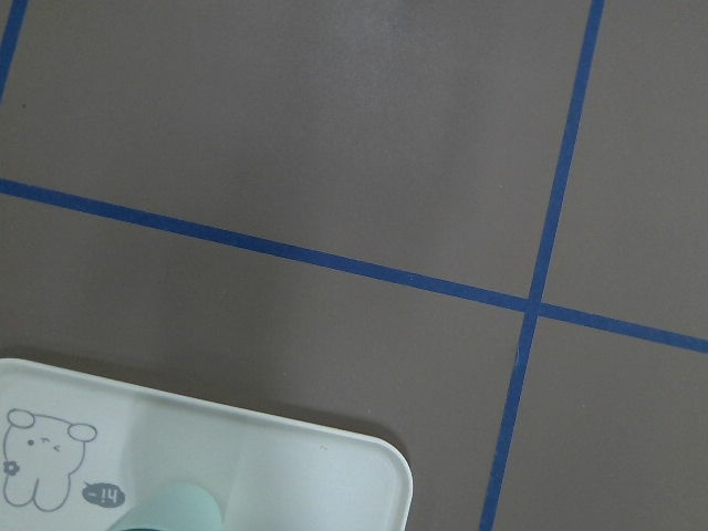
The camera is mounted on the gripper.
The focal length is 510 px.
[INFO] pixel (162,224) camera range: 35.6 centimetres
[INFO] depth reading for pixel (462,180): 37.4 centimetres
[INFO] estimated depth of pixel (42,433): 34.4 centimetres
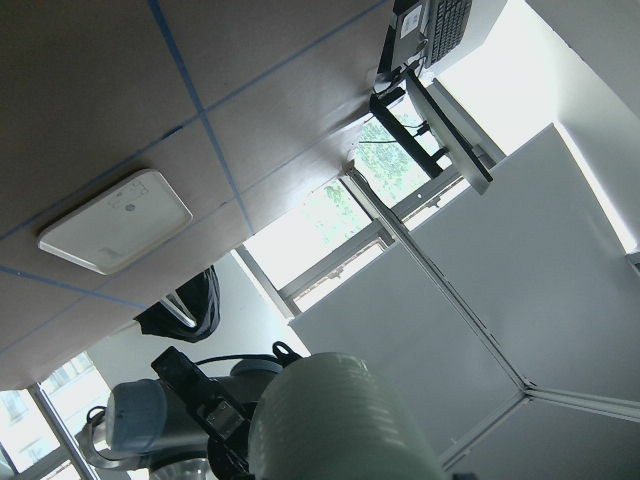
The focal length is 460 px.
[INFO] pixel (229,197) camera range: 109.0 centimetres
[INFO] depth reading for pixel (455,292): 149.7 centimetres
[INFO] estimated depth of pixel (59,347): 120.9 centimetres
